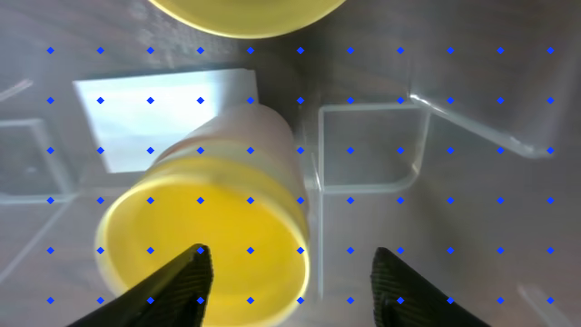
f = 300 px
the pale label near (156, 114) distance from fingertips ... 16.6 centimetres
